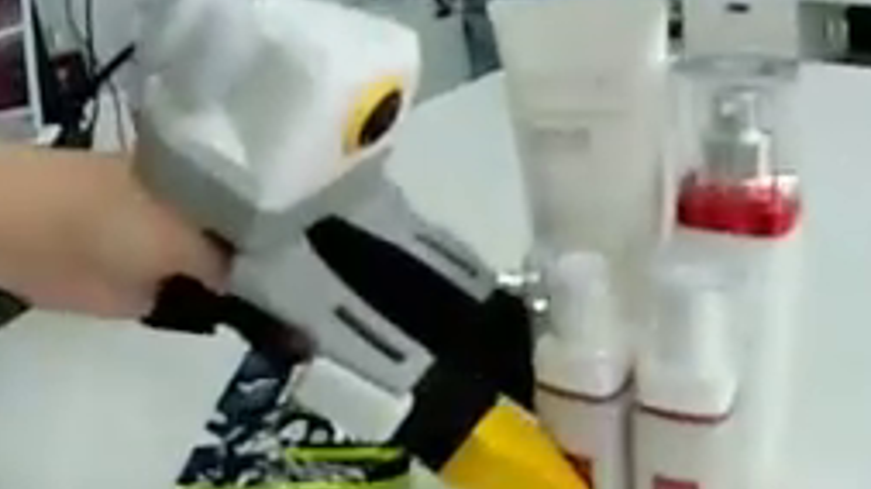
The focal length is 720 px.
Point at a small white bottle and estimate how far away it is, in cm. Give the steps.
Location: (580, 349)
Opposite edges: (538, 404), (628, 404)
Span in the image = 628 - 538 = 90 px
Real span ≈ 2.7 cm
Depth = focal length * real span / span in the image = 720 * 2.7 / 90 = 21.6 cm
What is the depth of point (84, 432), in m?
0.39
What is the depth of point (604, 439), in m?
0.21
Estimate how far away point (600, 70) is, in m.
0.20
